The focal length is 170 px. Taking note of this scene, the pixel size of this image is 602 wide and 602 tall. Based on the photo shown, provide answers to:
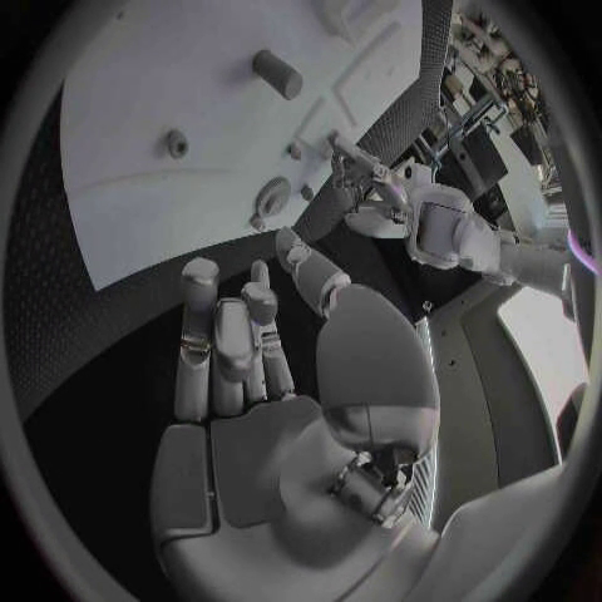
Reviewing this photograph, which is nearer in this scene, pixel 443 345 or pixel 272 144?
pixel 272 144

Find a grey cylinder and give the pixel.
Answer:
(280, 72)

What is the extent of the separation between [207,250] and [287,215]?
0.574ft

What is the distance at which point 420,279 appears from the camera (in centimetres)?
230.8

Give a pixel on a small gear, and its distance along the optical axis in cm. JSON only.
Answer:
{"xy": [270, 196], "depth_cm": 21.7}

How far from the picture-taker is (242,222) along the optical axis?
0.791ft

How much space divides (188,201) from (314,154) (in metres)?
0.185

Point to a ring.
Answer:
(176, 143)

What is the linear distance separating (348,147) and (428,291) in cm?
299.6

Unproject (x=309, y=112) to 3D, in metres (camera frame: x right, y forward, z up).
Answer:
(0.014, 0.144, 0.169)

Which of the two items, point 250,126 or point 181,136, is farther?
point 250,126

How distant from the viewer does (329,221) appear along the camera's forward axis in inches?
23.48

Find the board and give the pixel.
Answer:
[152,89]

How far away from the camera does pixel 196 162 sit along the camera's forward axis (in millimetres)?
103

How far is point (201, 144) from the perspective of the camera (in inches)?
3.74

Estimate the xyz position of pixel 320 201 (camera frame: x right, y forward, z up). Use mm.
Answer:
(60, 394, 200)

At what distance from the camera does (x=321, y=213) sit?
477 mm

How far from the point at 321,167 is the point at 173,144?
10.02 inches

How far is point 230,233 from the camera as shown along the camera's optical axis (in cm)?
23.8

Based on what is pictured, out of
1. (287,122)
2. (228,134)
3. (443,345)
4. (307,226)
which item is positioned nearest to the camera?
(228,134)

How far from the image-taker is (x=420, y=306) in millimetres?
2430
